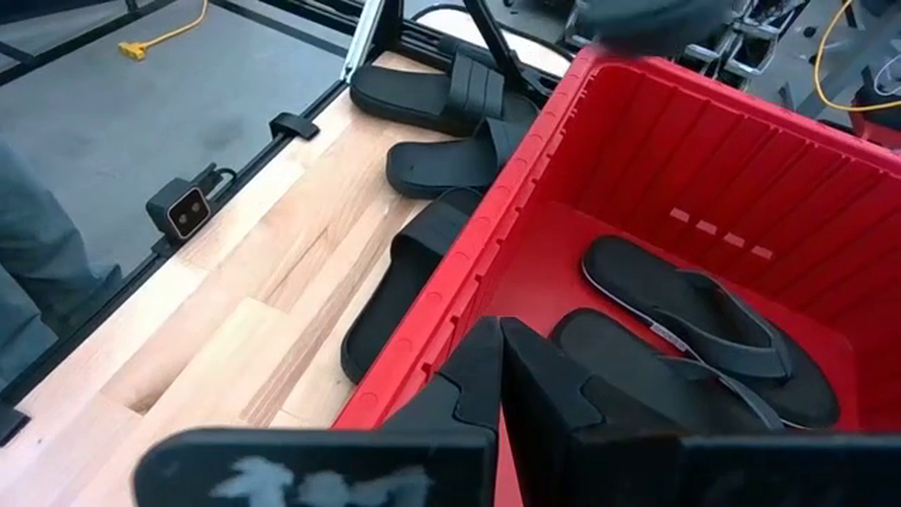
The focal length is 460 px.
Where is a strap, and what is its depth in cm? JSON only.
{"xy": [476, 83], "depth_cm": 60.4}
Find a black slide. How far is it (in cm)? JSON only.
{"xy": [701, 318], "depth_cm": 48.3}
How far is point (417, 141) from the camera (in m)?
0.61
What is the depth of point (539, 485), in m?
0.07
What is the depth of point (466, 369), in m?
0.07
